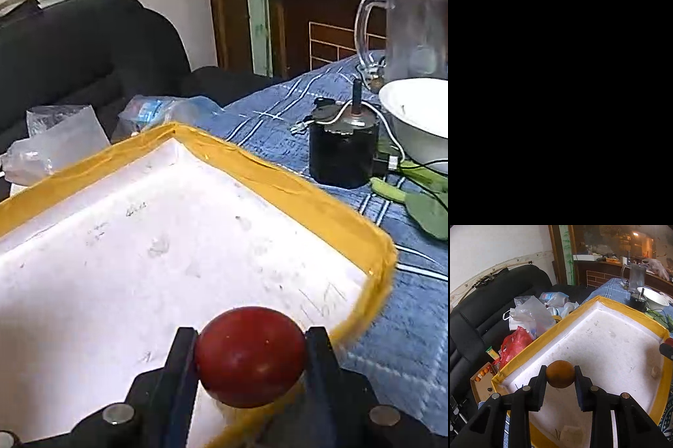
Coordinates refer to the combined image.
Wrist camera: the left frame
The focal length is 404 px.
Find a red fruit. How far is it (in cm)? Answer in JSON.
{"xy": [252, 357], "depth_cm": 9.7}
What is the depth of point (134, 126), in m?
0.849
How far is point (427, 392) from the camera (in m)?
0.188
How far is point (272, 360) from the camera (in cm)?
9.7
